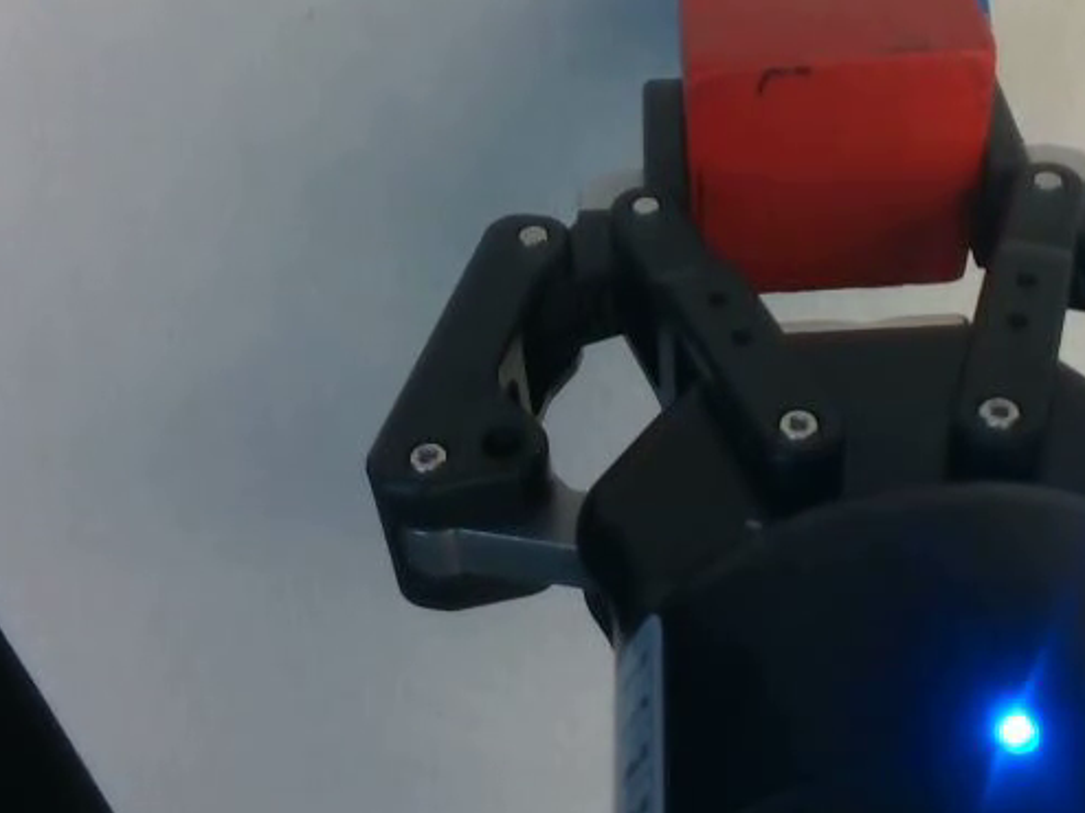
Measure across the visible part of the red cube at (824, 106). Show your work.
True span ≈ 4.3 cm
Edges: (685, 114), (992, 97)
Apparent span = √((992 − 685)² + (114 − 97)²) = 307 px
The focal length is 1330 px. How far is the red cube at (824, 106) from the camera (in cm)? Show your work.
Distance = focal length × true span / apparent span = 1330 × 4.3 / 307 = 18.6 cm
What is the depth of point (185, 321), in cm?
38.2
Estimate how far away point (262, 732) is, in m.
0.523
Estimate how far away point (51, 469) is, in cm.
42.4
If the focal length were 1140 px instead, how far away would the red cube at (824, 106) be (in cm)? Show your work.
Distance = focal length × true span / apparent span = 1140 × 4.3 / 307 = 16.0 cm
